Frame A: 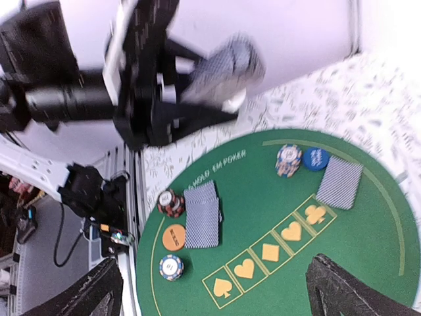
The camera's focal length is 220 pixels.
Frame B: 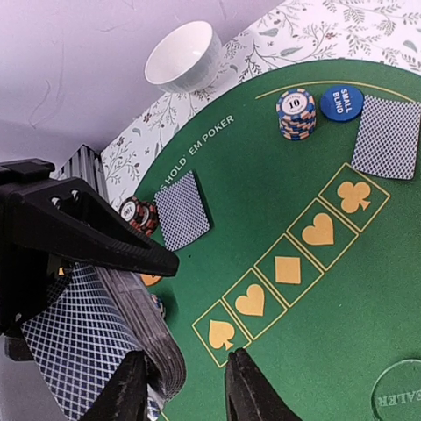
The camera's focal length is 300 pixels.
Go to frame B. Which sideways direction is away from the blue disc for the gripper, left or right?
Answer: left
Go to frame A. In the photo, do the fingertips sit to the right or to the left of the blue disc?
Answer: left
